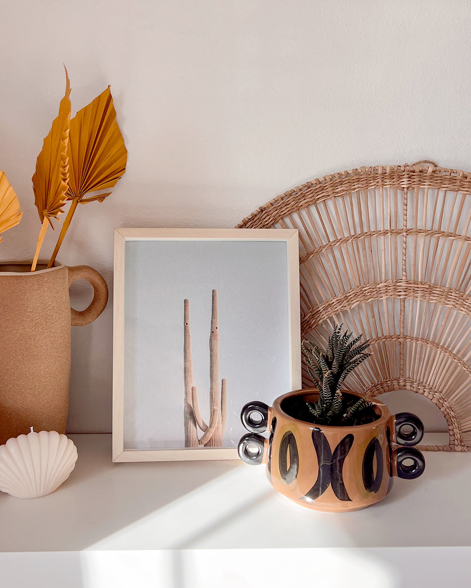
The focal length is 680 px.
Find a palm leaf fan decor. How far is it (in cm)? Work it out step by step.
Pixel: (52, 171)
Edges: (33, 270), (66, 71)
Span in the image = √((66 − 33)² + (270 − 71)²) = 202 px
True span ≈ 23.8 cm
Depth = focal length × true span / span in the image = 680 × 23.8 / 202 = 80.1 cm
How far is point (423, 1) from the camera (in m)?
0.86
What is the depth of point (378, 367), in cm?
88.9
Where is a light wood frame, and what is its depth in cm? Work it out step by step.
Pixel: (119, 329)
Edges: (121, 461), (243, 230)
Span in the image = √((243 − 121)² + (461 − 230)²) = 261 px
True span ≈ 32.6 cm
Depth = focal length × true span / span in the image = 680 × 32.6 / 261 = 84.9 cm
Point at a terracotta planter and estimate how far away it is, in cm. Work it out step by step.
Pixel: (330, 454)
Edges: (240, 442), (424, 465)
Span in the image = √((424 − 240)² + (465 − 442)²) = 185 px
True span ≈ 19.7 cm
Depth = focal length × true span / span in the image = 680 × 19.7 / 185 = 72.4 cm
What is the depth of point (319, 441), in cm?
71.5
